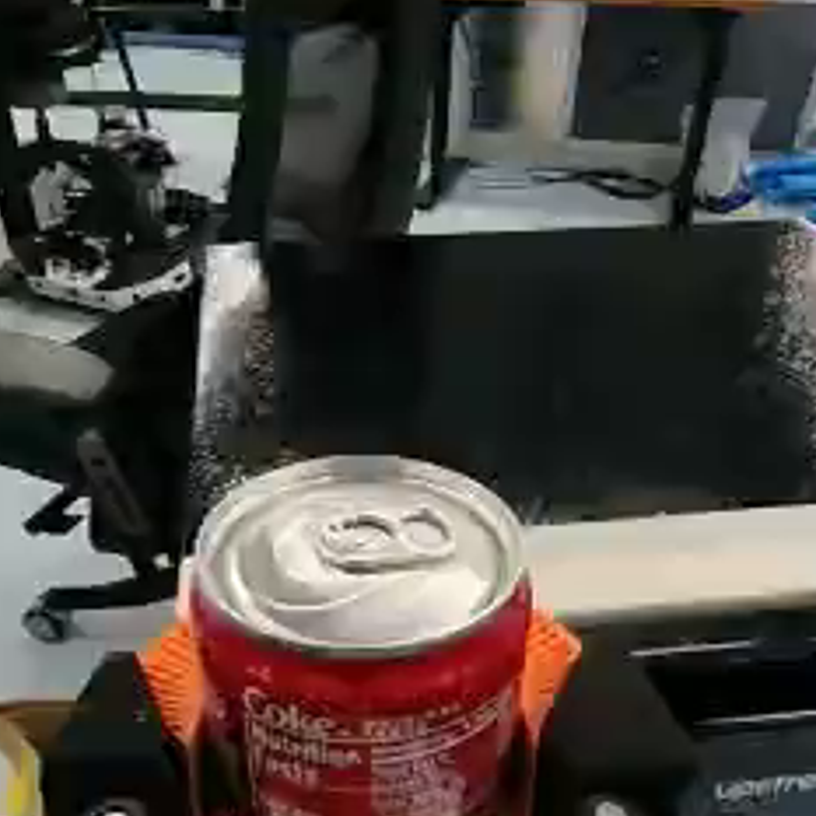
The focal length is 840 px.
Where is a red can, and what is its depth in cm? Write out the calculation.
Location: (365, 810)
Edges: (229, 744), (509, 744)
Apparent size = 509 - 229 = 280 px
Physical size ≈ 4.7 cm
Depth = focal length · physical size / apparent size = 840 · 4.7 / 280 = 14.1 cm
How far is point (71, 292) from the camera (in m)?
2.237
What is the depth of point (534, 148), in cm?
334.9
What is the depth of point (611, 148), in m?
3.244
